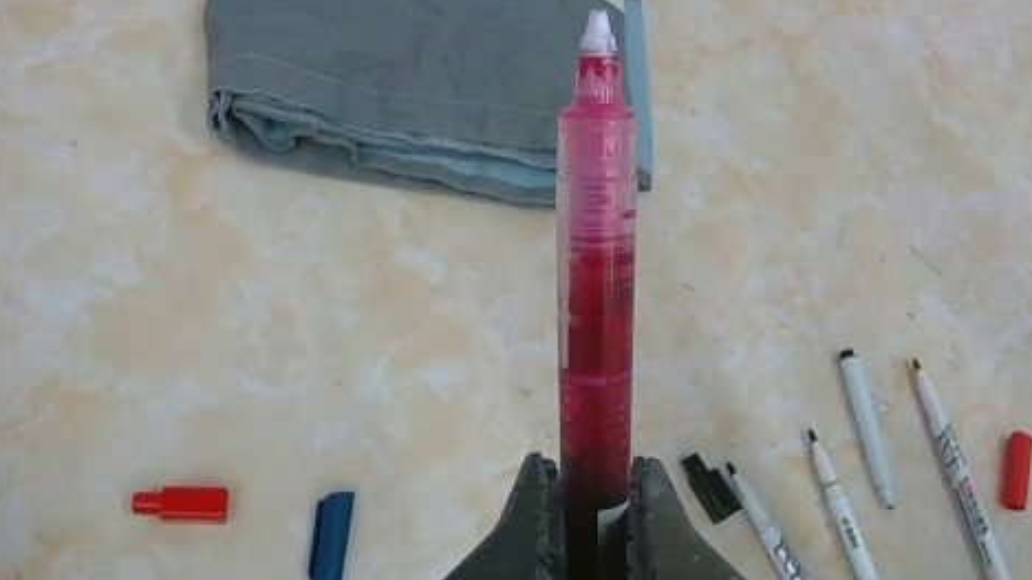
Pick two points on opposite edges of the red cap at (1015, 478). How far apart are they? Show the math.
True size ≈ 4.1 cm
Edges: (1012, 508), (1021, 433)
Size in the image = √((1021 − 1012)² + (508 − 433)²) = 76 px
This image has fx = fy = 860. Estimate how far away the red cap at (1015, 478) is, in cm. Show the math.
Distance = focal length × true size / size in the image = 860 × 4.1 / 76 = 46.4 cm
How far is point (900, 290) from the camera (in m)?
0.483
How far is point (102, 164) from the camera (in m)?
0.380
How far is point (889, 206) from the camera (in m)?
0.503
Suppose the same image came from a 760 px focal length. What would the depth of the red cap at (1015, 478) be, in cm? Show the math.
Distance = focal length × true size / size in the image = 760 × 4.1 / 76 = 41.0 cm
